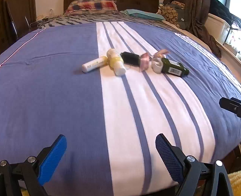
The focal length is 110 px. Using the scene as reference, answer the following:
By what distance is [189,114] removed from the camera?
0.182m

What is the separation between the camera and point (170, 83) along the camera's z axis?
9.45 inches

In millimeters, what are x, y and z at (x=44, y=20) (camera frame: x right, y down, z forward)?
(-1128, -1220, 1152)

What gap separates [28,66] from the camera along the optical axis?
244 millimetres

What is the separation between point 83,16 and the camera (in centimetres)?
97.8

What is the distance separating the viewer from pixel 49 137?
13.0cm

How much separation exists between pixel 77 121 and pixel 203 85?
1.063 feet

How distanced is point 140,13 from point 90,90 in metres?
1.487

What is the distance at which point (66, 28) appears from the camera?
55.7 centimetres

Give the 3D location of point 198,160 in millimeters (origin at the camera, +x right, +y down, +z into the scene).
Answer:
(137, 103, 141)

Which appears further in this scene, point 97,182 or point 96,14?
point 96,14

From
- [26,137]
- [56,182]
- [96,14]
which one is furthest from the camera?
[96,14]

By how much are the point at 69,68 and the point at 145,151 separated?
9.16 inches

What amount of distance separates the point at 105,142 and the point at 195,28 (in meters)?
1.611

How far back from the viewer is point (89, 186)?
0.108m

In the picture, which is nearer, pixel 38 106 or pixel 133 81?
pixel 38 106

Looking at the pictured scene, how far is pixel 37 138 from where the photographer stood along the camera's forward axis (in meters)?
0.125
